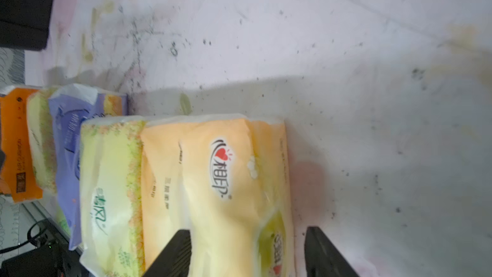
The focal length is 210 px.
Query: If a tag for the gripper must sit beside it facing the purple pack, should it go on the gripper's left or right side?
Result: left
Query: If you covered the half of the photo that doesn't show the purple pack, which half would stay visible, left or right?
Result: left
